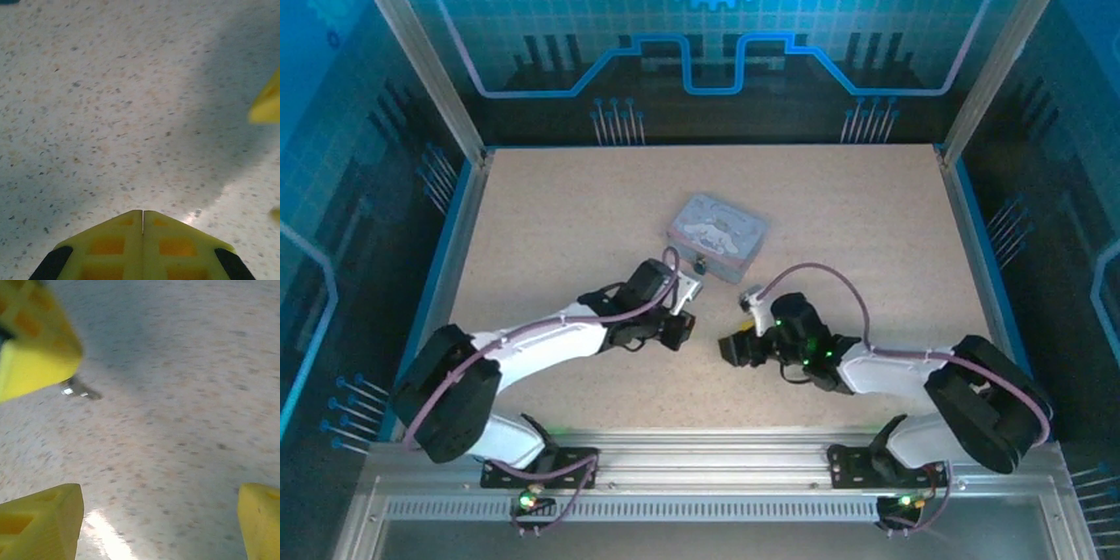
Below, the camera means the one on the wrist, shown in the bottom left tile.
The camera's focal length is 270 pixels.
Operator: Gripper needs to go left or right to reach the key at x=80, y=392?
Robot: Left
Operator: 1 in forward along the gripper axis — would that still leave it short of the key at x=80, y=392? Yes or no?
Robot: Yes
